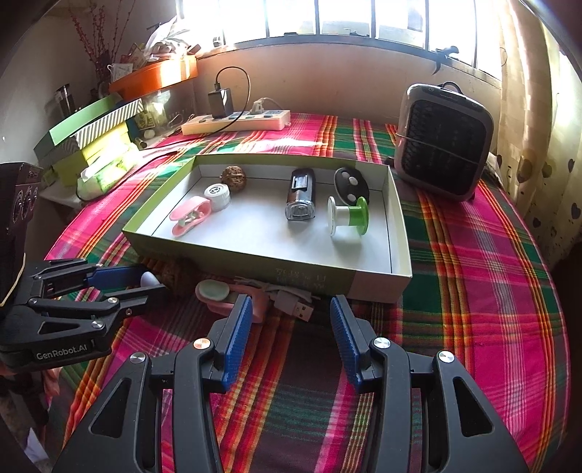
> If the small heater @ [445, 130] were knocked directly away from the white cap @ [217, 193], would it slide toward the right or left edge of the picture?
Right
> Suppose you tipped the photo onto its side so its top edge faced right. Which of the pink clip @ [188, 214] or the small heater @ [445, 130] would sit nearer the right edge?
The small heater
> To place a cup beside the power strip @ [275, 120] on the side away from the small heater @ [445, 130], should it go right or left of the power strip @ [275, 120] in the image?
Left
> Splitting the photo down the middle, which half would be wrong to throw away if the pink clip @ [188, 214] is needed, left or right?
Left
